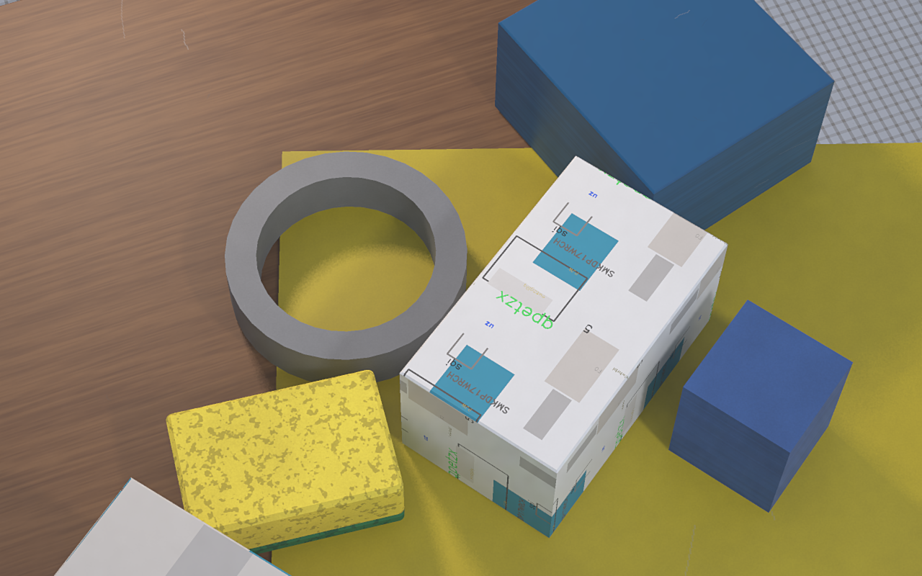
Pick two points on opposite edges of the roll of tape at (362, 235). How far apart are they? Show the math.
Real size ≈ 10.5 cm
Endpoints: (265, 358), (416, 170)
Size in the image = √((416 - 265)² + (358 - 170)²) = 241 px
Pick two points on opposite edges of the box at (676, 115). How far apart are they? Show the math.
Real size ≈ 14.3 cm
Endpoints: (503, 115), (824, 115)
Size in the image = 824 - 503 = 321 px
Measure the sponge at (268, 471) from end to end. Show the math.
Real size ≈ 8.5 cm
Endpoints: (181, 491), (391, 444)
Size in the image = √((391 - 181)² + (491 - 444)²) = 215 px
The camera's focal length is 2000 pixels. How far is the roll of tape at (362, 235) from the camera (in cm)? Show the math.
Distance = focal length × real size / size in the image = 2000 × 10.5 / 241 = 87.1 cm
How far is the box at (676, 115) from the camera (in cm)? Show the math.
Distance = focal length × real size / size in the image = 2000 × 14.3 / 321 = 89.1 cm
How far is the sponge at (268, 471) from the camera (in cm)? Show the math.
Distance = focal length × real size / size in the image = 2000 × 8.5 / 215 = 79.1 cm
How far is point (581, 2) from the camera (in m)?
0.863
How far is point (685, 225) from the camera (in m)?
0.806
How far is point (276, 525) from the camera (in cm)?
78.3
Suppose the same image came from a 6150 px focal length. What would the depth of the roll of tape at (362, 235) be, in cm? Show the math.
Distance = focal length × real size / size in the image = 6150 × 10.5 / 241 = 267.9 cm
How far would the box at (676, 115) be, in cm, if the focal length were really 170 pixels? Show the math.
Distance = focal length × real size / size in the image = 170 × 14.3 / 321 = 7.6 cm
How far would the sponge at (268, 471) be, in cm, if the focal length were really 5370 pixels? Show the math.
Distance = focal length × real size / size in the image = 5370 × 8.5 / 215 = 212.3 cm
